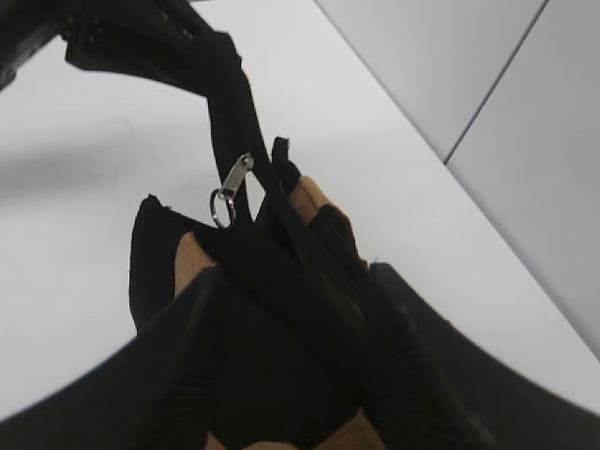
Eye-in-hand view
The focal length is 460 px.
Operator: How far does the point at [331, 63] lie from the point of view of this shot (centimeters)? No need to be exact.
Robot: 62cm
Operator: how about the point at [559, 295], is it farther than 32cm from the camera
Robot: yes
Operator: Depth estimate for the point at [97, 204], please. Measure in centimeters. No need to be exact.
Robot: 47cm
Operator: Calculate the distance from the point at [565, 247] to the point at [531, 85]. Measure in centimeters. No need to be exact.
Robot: 17cm
